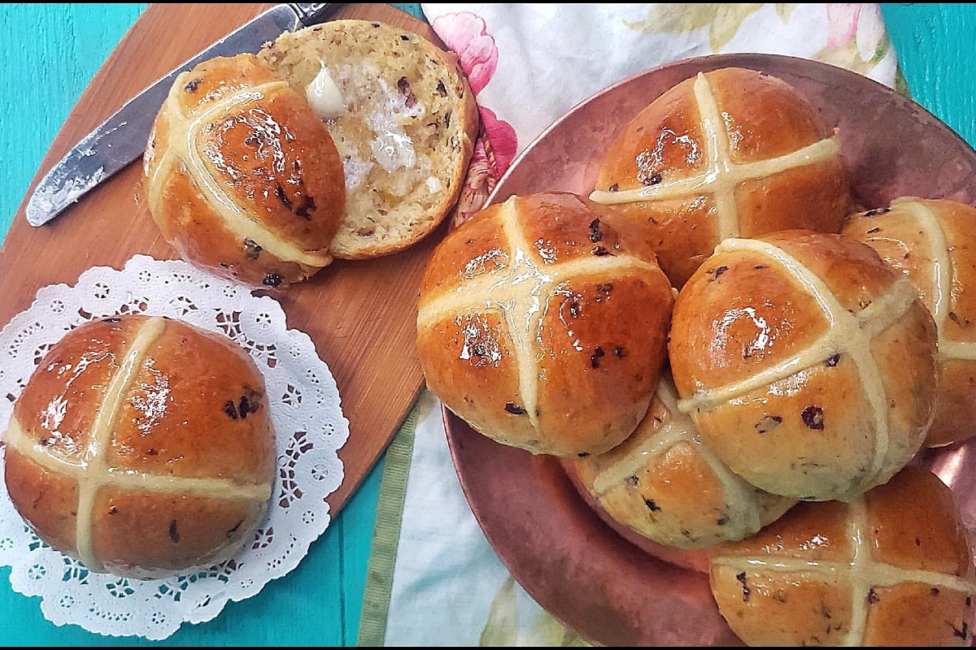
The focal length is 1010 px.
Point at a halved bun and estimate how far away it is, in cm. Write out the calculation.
Pixel: (385, 127)
Edges: (346, 19), (424, 236)
Apparent size = √((424 - 346)² + (236 - 19)²) = 231 px
Actual size ≈ 8.4 cm
Distance = focal length × actual size / apparent size = 1010 × 8.4 / 231 = 36.7 cm
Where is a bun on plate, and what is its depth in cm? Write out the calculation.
Pixel: (805, 362)
Edges: (708, 259), (901, 465)
Apparent size = √((901 - 708)² + (465 - 259)²) = 282 px
Actual size ≈ 7.7 cm
Distance = focal length × actual size / apparent size = 1010 × 7.7 / 282 = 27.6 cm
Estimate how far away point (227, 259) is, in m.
0.344
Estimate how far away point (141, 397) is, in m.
0.325
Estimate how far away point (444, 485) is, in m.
0.376
